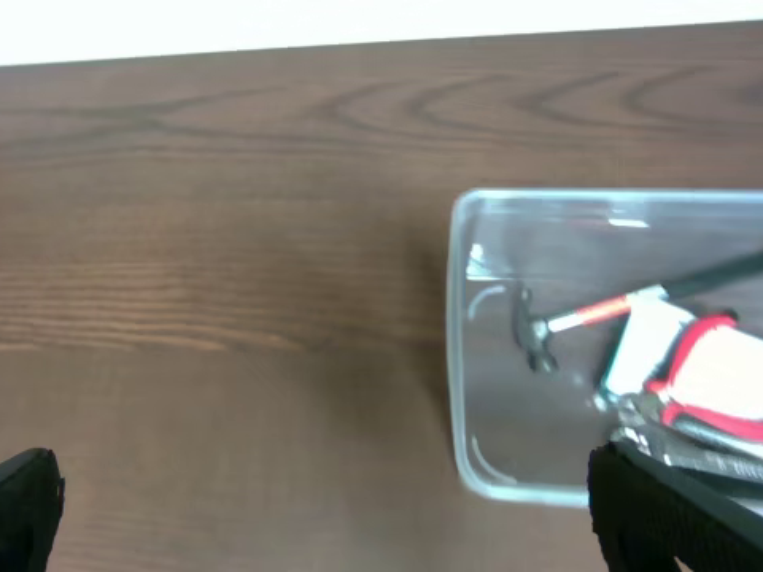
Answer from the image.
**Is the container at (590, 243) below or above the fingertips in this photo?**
above

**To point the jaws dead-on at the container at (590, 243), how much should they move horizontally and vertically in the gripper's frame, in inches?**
right 7.6, down 2.9

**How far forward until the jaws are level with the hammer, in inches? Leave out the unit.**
10.4

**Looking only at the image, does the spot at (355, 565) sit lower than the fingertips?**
yes

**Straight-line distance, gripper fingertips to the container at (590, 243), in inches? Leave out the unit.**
14.5

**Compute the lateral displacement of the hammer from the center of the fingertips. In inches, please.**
right 5.7

